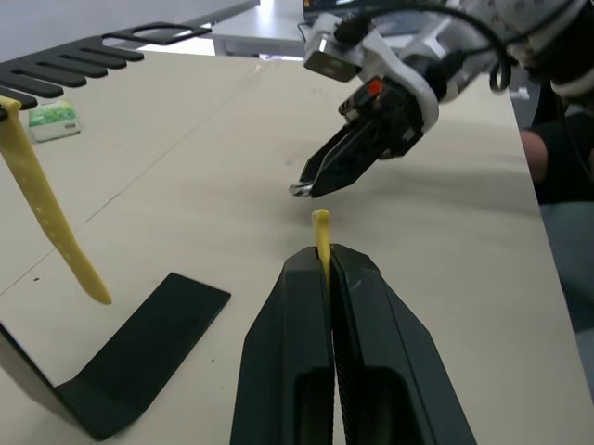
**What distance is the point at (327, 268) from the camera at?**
85 millimeters.

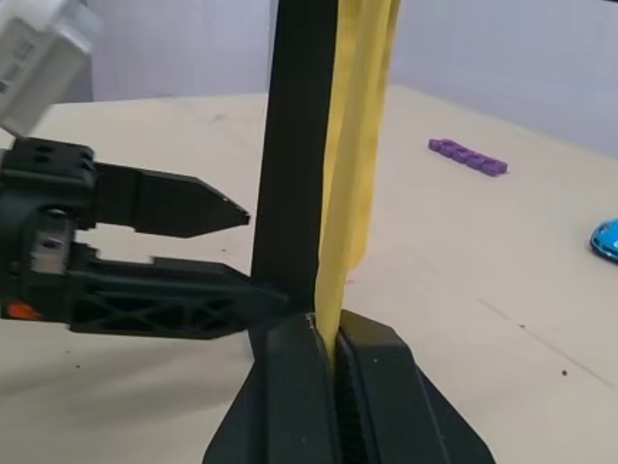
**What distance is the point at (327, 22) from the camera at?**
198 millimeters.

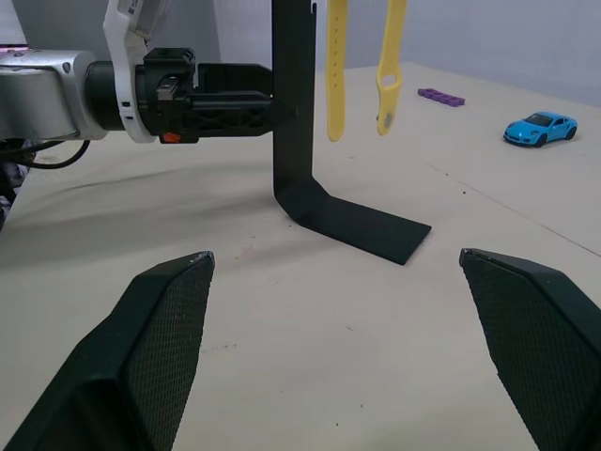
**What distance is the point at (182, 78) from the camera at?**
244 millimeters.

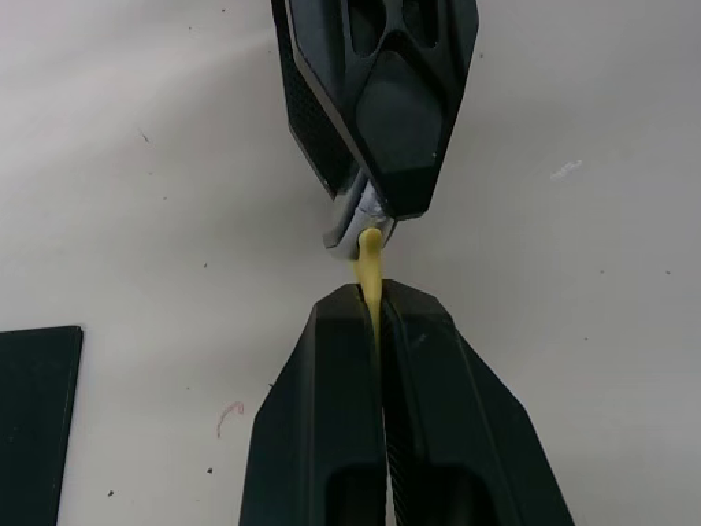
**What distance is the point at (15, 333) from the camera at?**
182 millimeters.

